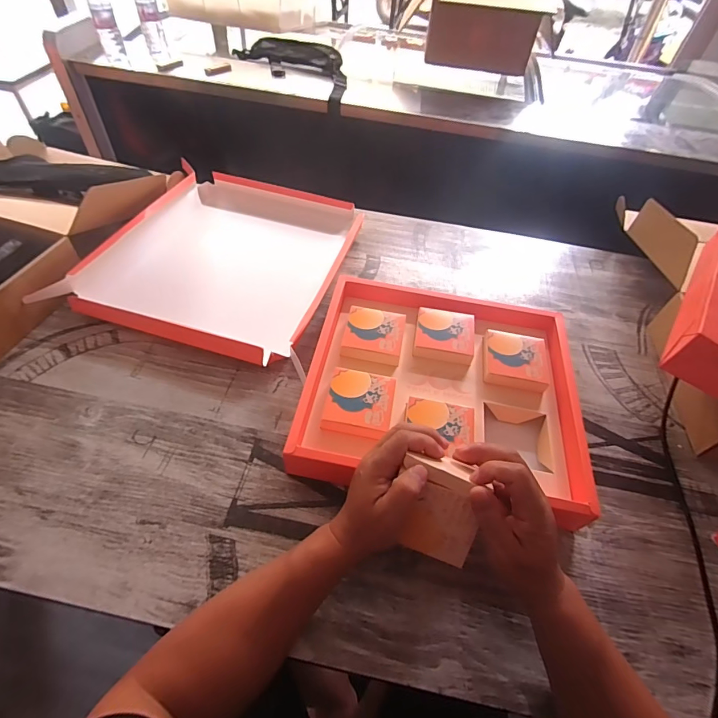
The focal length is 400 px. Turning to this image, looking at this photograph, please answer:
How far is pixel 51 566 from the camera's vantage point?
43.2 centimetres

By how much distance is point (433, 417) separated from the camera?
20.22 inches

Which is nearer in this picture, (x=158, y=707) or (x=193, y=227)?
(x=158, y=707)

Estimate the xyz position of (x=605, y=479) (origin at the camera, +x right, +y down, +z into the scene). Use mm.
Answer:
(327, 160, 537)

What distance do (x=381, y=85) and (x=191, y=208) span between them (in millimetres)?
884

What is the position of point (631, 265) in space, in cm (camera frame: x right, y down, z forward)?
(56.7, -19.4, 84.2)

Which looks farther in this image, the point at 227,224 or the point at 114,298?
the point at 227,224

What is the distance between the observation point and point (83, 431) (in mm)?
527

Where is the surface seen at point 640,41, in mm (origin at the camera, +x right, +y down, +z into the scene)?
(1375, -1550, 1976)

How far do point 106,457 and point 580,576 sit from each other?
0.585 metres

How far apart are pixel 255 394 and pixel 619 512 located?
1.654 ft

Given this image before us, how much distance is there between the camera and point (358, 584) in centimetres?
43.8

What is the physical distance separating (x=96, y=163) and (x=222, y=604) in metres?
0.990

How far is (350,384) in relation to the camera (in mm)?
538

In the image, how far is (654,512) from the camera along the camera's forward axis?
0.515 metres

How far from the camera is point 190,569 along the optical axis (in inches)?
17.22

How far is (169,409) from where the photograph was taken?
555mm

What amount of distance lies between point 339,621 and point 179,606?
16.6 cm

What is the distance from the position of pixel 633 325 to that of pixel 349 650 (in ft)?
2.280

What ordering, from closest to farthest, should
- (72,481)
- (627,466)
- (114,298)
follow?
(72,481)
(627,466)
(114,298)

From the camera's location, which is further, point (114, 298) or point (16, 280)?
point (114, 298)

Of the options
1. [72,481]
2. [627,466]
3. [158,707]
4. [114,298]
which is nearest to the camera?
[158,707]

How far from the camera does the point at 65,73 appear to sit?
111.3 centimetres
